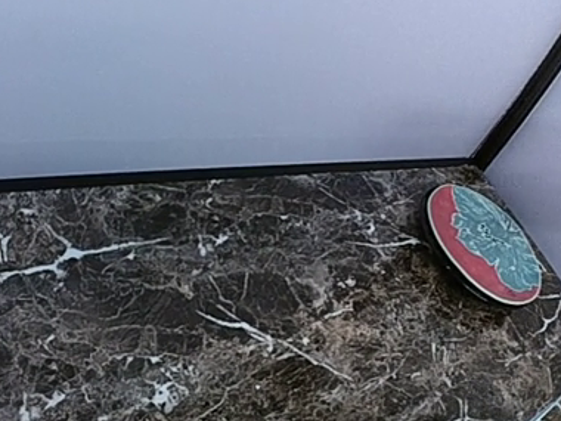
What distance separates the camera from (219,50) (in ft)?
1.648

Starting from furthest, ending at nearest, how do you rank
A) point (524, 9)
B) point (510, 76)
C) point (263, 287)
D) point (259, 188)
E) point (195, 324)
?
point (510, 76)
point (524, 9)
point (259, 188)
point (263, 287)
point (195, 324)

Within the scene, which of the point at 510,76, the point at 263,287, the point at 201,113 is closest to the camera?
the point at 263,287

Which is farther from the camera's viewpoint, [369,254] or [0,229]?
[369,254]

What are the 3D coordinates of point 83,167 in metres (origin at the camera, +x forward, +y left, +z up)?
(0.535, 0.220, 0.048)

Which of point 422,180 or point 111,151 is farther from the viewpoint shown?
point 422,180

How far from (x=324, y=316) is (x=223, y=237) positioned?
13.8cm

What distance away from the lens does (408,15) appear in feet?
1.925

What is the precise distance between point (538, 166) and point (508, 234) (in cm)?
22.5

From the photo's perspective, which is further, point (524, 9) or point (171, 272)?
point (524, 9)

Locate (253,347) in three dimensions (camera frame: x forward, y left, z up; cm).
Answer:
(47.0, 2.4, -13.0)

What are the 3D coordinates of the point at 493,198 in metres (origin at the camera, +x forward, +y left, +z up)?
(0.871, -0.390, 0.018)

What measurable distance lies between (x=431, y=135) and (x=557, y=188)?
27.8cm

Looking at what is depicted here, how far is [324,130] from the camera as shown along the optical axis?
2.247 ft

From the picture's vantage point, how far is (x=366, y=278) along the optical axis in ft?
1.950

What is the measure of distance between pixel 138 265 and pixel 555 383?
57.3cm

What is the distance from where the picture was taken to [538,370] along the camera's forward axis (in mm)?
613

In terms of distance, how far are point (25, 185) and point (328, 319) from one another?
0.350 m

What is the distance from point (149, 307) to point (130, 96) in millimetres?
214

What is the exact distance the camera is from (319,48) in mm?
563

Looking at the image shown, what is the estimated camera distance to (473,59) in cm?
72.3

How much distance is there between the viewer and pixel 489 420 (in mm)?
523

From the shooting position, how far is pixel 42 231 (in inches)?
17.85
